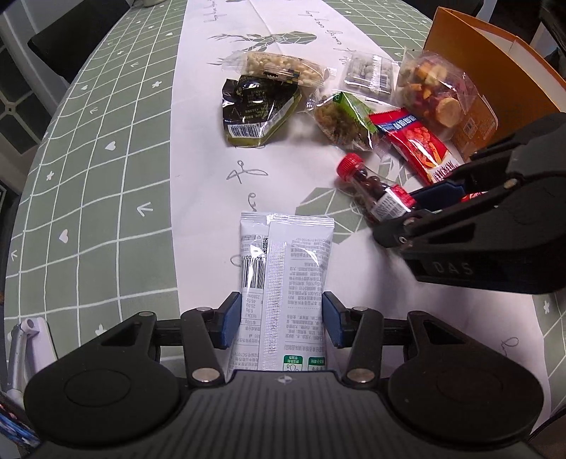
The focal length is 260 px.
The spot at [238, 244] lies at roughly 7.2 in from the camera.
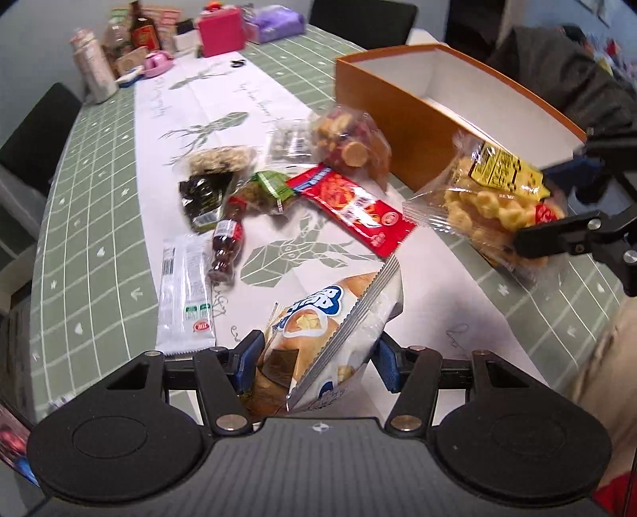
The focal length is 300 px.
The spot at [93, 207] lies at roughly 14.1 in from the camera.
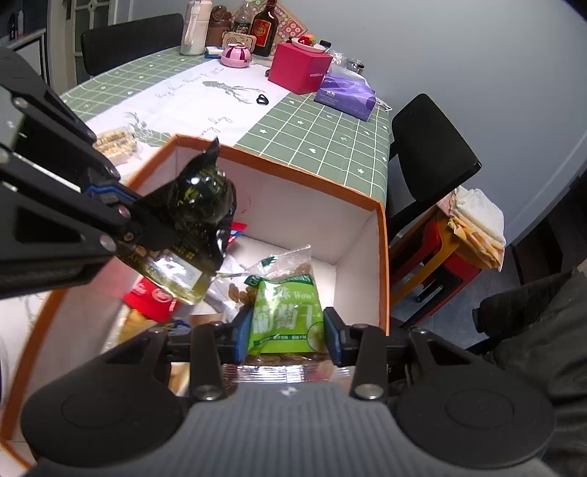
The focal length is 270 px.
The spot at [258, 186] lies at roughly 10.5 in from the camera.
